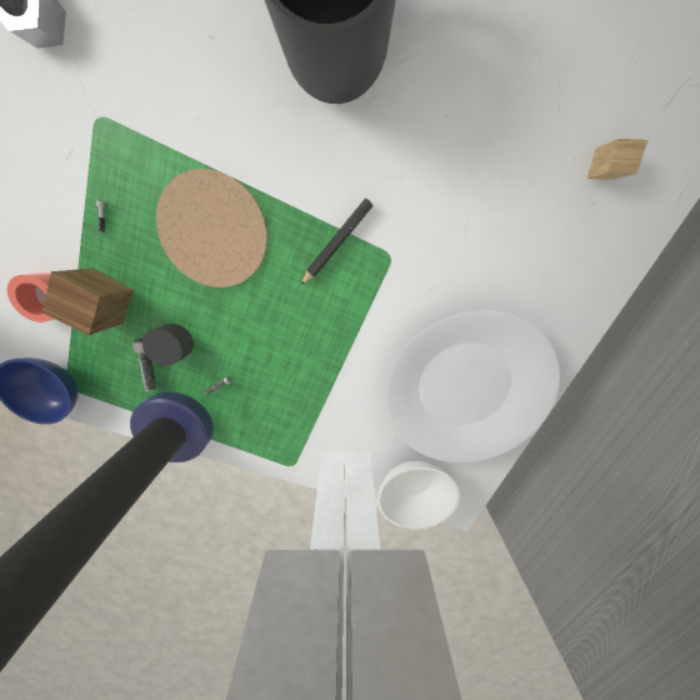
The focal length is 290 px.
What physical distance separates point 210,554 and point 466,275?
1784 millimetres

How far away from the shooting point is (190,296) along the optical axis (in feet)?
0.984

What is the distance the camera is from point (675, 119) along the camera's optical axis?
0.797 feet

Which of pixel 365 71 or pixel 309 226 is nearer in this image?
pixel 365 71

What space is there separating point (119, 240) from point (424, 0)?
1.091ft

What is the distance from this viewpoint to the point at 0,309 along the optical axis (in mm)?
308

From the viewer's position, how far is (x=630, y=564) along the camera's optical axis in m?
0.282

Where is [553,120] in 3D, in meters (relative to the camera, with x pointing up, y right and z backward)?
(0.196, 0.174, -0.244)

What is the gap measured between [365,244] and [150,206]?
0.207m

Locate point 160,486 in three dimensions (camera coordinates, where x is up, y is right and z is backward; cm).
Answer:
(-61.5, -85.1, -128.5)

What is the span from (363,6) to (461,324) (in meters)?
0.267

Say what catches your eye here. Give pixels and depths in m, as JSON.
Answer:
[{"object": "coaster", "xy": [211, 228], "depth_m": 0.273}, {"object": "cap", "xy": [168, 344], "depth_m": 0.293}, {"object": "bowl", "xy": [418, 495], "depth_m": 0.383}, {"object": "block", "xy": [86, 300], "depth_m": 0.259}, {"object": "pencil", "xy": [338, 239], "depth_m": 0.269}, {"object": "bolt", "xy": [218, 385], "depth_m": 0.327}]

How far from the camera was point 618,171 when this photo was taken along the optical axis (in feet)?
0.776

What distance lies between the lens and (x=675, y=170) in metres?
0.256

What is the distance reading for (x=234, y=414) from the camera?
34.9cm

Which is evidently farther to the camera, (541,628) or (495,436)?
(541,628)

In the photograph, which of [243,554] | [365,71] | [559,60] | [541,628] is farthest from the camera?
[541,628]

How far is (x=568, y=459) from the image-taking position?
1.243ft
